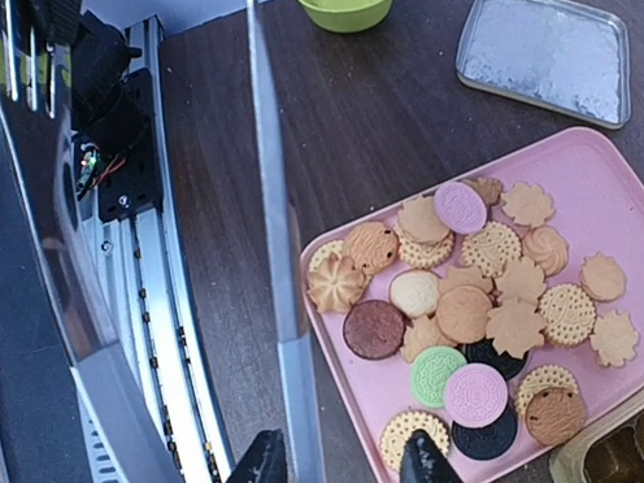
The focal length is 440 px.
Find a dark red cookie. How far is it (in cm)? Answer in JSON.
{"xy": [375, 323], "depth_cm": 30.2}
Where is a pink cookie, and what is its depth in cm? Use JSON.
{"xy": [477, 388], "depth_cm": 26.8}
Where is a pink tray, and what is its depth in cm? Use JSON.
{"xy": [609, 216], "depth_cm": 32.7}
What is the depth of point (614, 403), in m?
0.25
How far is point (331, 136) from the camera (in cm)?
40.4
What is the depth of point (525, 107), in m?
0.39
